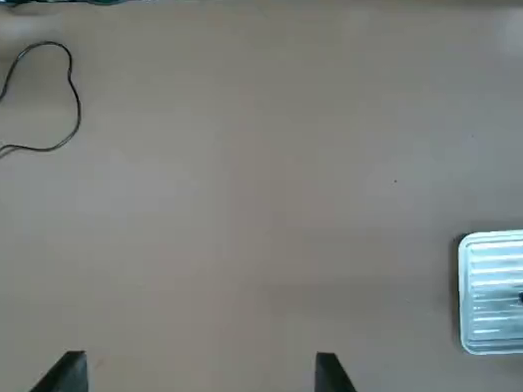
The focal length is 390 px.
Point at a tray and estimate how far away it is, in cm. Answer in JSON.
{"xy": [492, 317], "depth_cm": 62.7}
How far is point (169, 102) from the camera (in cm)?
63.0
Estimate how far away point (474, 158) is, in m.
0.618
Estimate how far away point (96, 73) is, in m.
0.631
